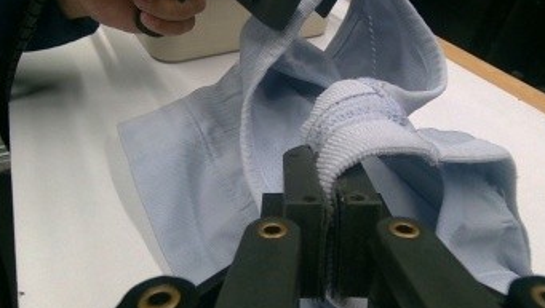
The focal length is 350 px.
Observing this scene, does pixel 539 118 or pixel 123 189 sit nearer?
pixel 123 189

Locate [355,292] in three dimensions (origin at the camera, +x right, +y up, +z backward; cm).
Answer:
(1.9, -3.3, -8.0)

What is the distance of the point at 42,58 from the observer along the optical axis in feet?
1.227

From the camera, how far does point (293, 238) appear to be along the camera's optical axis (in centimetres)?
6.7

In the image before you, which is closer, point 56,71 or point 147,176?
point 147,176

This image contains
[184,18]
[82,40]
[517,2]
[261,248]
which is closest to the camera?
[261,248]

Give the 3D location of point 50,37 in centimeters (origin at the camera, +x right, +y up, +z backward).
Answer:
(-17.8, 9.4, -28.3)

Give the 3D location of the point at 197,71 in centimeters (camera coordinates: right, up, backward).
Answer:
(-8.2, 9.1, -38.3)

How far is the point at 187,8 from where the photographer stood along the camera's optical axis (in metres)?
0.242

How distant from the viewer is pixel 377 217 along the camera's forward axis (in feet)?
0.255

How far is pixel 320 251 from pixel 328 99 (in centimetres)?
6.9

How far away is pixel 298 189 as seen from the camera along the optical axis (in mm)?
84

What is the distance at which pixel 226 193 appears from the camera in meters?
0.232

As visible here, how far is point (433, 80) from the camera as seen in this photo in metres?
0.176

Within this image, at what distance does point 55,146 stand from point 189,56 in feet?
0.551

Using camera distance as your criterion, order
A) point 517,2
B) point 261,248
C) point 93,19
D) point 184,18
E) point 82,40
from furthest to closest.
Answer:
point 517,2 → point 82,40 → point 93,19 → point 184,18 → point 261,248

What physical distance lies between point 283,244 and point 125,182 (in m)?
0.224

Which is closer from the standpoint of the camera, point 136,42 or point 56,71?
point 56,71

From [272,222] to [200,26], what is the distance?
1.120 ft

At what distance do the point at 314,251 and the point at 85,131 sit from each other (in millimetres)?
278

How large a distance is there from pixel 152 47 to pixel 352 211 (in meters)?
0.358

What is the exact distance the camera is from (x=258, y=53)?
0.645 ft

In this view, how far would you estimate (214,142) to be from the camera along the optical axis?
25.7 cm
